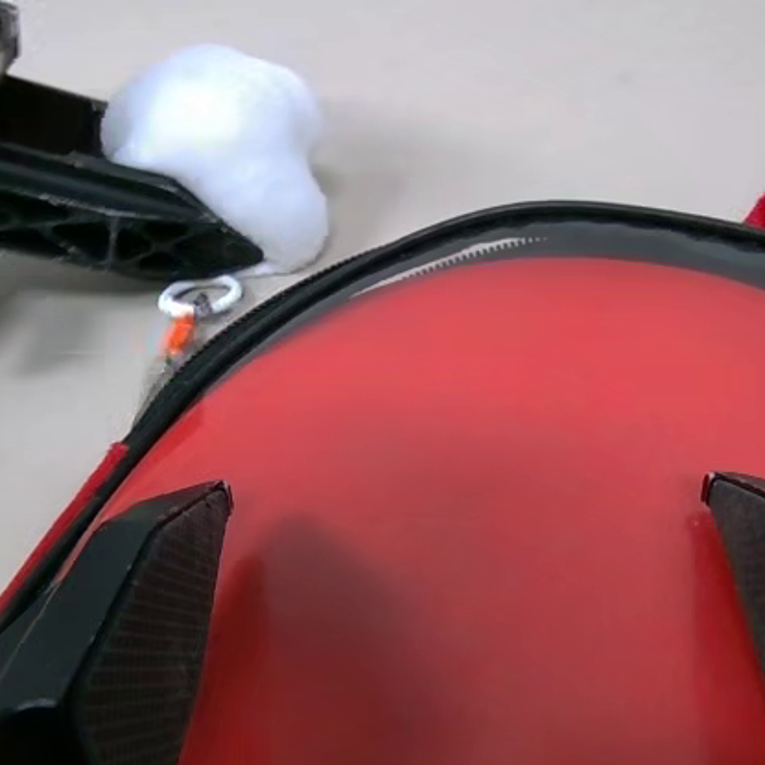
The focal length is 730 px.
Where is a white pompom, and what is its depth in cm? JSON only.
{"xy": [225, 120], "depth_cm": 18.3}
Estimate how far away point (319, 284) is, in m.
0.150
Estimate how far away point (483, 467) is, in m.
0.111
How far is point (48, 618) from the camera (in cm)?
6.4
